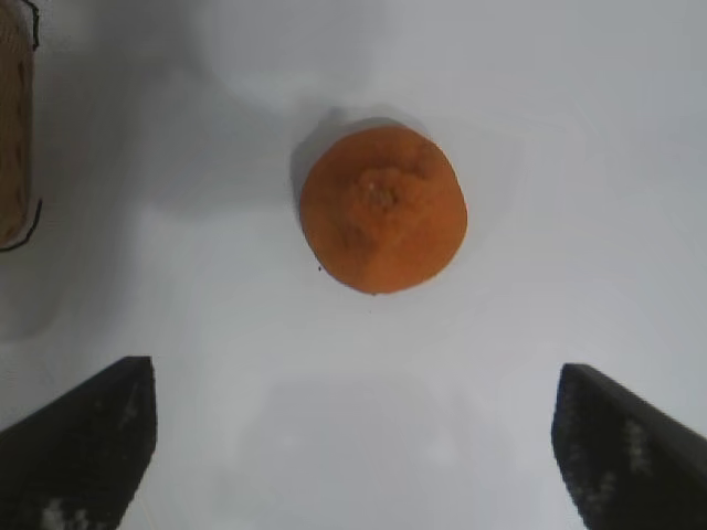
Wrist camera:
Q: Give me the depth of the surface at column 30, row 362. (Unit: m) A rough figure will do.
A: 0.34 metres
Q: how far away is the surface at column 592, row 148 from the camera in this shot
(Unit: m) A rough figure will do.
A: 0.30 metres
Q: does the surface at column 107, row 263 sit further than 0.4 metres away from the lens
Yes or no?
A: no
